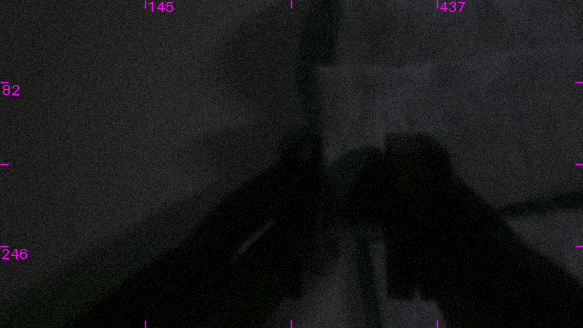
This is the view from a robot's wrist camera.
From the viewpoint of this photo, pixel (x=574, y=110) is 113 mm away.
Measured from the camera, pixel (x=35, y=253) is 123 mm away.
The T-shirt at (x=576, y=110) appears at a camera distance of 113 mm.
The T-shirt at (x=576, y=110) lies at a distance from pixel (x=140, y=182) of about 139 mm.
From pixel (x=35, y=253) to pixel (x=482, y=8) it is 151 mm.
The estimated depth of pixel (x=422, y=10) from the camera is 114 mm.
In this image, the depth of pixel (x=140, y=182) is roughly 123 mm.
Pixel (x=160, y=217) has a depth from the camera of 122 mm.
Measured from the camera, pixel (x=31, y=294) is 122 mm away.
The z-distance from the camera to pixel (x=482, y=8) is 115 mm.
